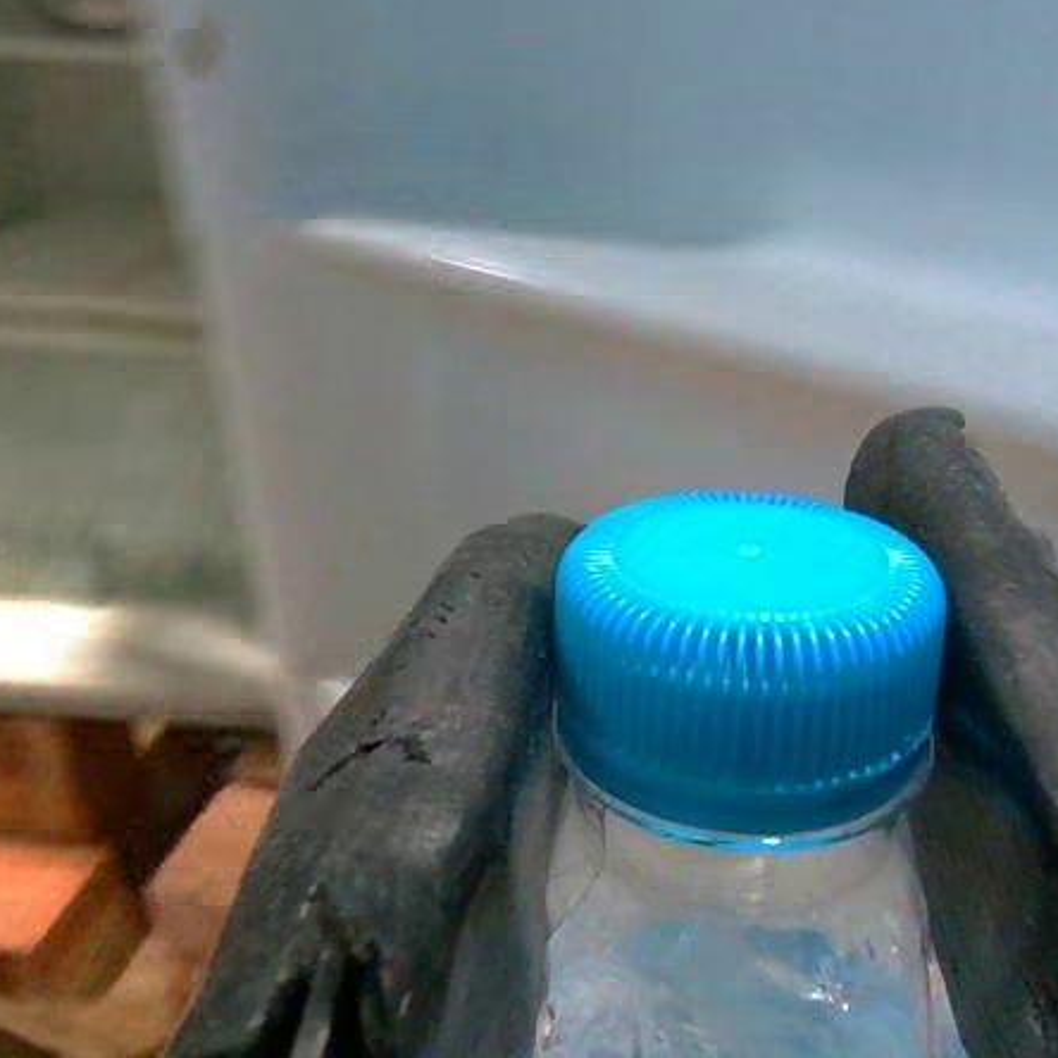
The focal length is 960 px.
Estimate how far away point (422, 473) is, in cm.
33.6
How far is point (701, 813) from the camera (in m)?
0.07
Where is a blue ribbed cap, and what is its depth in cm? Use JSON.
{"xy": [747, 639], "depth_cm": 6.4}
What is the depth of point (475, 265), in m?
0.29
